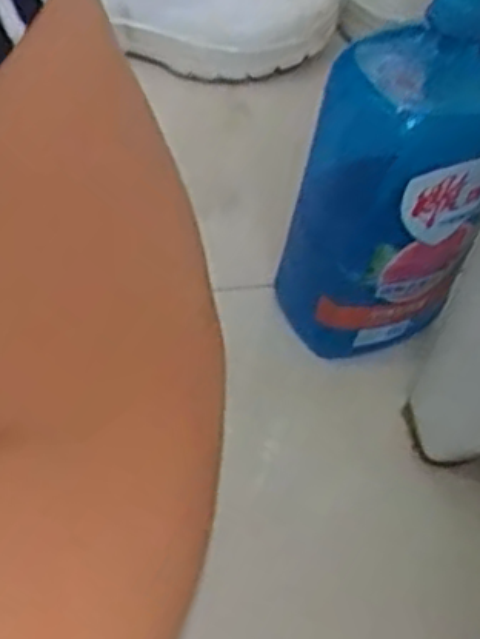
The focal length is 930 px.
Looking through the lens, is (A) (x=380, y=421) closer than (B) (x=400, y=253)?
No

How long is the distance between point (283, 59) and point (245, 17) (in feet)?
0.145

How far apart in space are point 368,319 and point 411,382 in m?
0.059

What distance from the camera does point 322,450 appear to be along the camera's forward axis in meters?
0.608

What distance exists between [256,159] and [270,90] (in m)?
0.068

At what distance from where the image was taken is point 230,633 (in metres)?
0.571

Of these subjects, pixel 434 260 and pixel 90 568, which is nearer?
pixel 90 568

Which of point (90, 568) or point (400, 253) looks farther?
point (400, 253)

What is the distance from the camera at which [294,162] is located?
77.9 cm

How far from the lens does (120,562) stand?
0.204 m

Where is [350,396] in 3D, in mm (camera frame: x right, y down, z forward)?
(74, 52, 633)

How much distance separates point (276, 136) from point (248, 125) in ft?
0.100

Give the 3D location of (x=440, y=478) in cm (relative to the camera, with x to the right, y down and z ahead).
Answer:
(12.8, 10.1, 60.1)

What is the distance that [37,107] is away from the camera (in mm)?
172

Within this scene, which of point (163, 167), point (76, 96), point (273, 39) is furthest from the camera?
point (273, 39)

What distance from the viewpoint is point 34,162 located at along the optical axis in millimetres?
178

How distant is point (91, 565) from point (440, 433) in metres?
0.427

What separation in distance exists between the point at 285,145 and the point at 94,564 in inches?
24.14

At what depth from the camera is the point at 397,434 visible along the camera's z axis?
2.020 ft

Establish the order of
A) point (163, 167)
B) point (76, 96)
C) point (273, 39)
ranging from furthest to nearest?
point (273, 39) > point (163, 167) > point (76, 96)

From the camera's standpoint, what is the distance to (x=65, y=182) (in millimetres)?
186

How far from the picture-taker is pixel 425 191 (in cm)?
51.8

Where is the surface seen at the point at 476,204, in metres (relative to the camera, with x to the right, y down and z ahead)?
(0.135, -0.066, 0.548)
